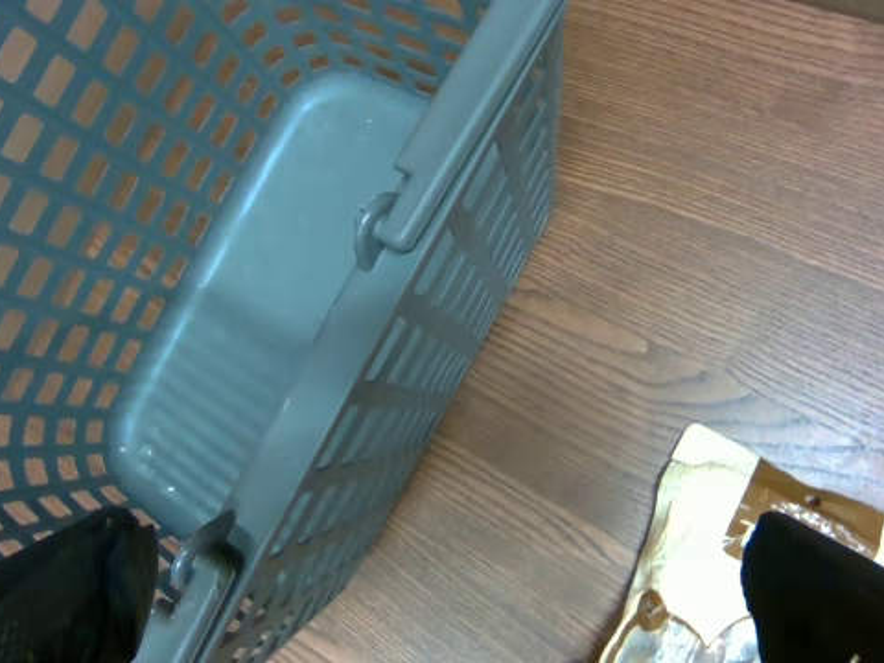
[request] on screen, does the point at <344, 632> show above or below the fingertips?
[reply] below
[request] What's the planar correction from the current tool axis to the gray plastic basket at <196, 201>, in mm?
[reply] 175 millimeters to the left, then 33 millimeters down
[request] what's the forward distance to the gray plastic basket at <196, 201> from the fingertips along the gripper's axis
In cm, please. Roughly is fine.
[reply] 36 centimeters
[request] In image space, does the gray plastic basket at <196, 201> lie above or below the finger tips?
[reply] above
